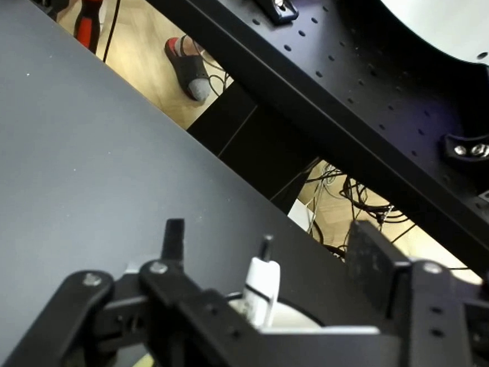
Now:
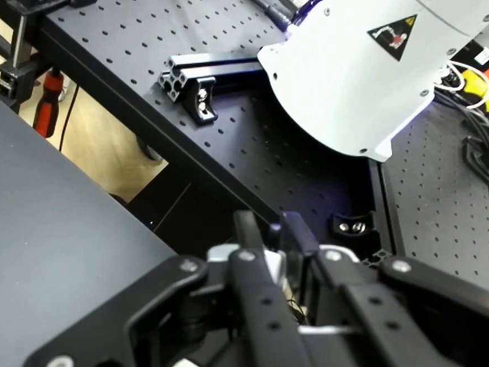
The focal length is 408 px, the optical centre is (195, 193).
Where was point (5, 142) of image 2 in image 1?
[42, 52]
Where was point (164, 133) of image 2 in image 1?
[230, 35]
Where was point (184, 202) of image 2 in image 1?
[247, 131]
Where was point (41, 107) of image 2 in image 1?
[80, 23]
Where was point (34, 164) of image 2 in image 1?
[78, 79]
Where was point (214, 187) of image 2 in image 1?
[295, 103]
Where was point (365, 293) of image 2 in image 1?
on the gripper
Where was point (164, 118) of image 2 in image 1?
[233, 15]
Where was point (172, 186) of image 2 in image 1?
[230, 116]
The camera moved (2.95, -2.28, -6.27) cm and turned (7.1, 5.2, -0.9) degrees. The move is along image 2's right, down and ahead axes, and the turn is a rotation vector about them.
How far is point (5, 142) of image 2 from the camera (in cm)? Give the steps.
In image 1: (42, 52)
Lens distortion: small
Corrected for the turn = (42, 52) rotated by (-7.1, -5.2, 0.9) degrees = (6, 100)
Shift in y = 100 - 142 = -42 px
Pixels from centre = 100 - 193 = -93 px
Depth = (focal length * move down - pixels from centre * move ahead) / shift = (408 * (-2.28) - (-93) * (-6.27)) / (-42) = (-930.24 - 583.11) / (-42) = -1513.35 / (-42) = 36.0 cm
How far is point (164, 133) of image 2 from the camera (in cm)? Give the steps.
In image 1: (230, 35)
Lens distortion: small
Corrected for the turn = (230, 35) rotated by (-7.1, -5.2, 0.9) degrees = (194, 92)
Shift in y = 92 - 133 = -41 px
Pixels from centre = 92 - 193 = -101 px
Depth = (focal length * move down - pixels from centre * move ahead) / shift = (408 * (-2.28) - (-101) * (-6.27)) / (-41) = (-930.24 - 633.27) / (-41) = -1563.51 / (-41) = 38.1 cm
